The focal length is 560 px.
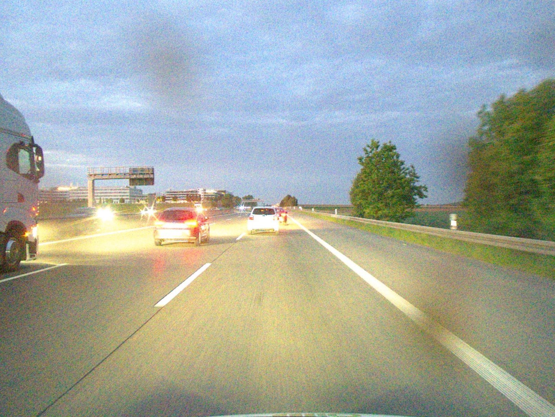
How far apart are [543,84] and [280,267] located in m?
13.5

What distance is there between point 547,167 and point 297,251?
337 inches

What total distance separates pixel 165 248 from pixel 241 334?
14.0 metres

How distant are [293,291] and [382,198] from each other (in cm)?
4420

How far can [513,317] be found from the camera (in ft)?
25.9

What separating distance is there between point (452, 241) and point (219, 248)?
333 inches

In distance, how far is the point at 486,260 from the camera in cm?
1623

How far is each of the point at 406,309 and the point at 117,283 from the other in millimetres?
5823

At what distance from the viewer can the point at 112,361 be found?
5689 millimetres

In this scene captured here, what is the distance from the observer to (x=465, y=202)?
90.9 ft

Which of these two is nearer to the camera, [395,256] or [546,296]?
[546,296]

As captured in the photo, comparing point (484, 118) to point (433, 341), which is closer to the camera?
point (433, 341)

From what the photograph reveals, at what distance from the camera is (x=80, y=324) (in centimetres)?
733

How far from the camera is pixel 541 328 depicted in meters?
7.11

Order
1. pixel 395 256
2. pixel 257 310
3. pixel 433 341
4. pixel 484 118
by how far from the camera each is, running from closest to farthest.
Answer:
pixel 433 341 < pixel 257 310 < pixel 395 256 < pixel 484 118

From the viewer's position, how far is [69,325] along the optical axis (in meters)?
7.29

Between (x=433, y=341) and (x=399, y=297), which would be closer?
(x=433, y=341)

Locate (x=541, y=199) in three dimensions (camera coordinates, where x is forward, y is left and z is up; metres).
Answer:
(18.37, -8.72, 0.27)

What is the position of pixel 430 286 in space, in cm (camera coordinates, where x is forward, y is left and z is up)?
(1098, -301, -146)

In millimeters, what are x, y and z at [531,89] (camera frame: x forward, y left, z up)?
(21134, -9655, 4306)

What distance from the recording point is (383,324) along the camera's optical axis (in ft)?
24.3

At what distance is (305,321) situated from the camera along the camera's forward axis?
762cm

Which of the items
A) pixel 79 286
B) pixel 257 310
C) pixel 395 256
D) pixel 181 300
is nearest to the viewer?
pixel 257 310
